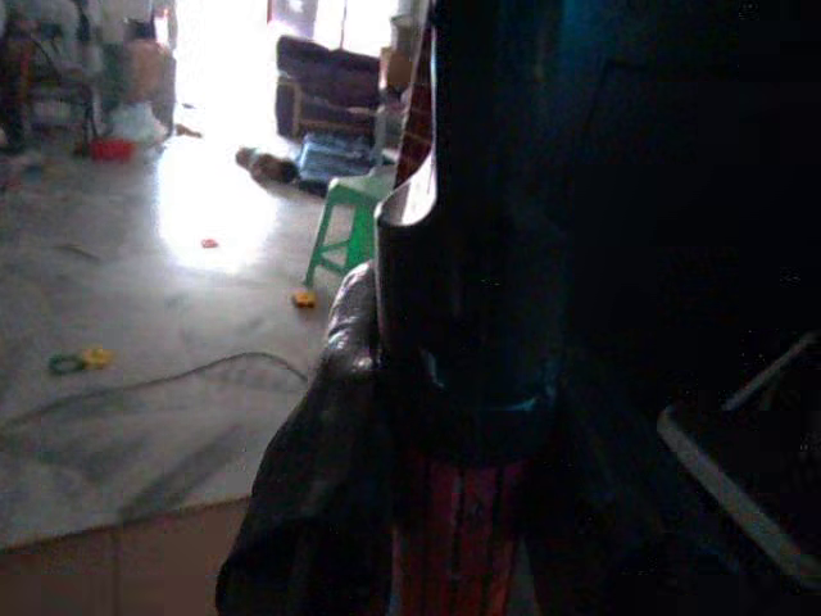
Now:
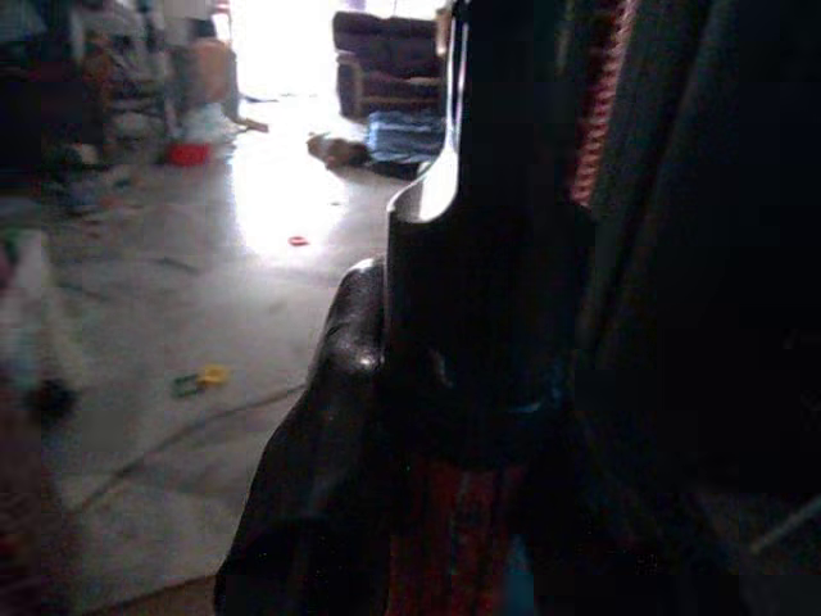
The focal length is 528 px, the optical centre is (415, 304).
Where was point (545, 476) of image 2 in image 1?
on the gripper
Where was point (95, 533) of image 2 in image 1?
out of view
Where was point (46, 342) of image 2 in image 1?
out of view
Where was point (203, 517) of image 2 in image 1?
[59, 485]
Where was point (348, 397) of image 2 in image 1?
on the gripper
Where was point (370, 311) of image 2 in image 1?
on the gripper
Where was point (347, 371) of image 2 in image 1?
on the gripper
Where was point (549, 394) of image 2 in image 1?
on the gripper
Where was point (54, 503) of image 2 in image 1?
out of view
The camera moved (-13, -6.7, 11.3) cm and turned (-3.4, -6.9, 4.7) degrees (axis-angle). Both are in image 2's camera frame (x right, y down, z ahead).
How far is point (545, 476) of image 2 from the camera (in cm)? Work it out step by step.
Same point in image 1: it moves with the camera, so can't triangulate
Depth: about 6.6 cm
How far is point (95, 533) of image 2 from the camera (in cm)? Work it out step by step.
Same point in image 1: out of view, so can't triangulate
Depth: about 95.8 cm
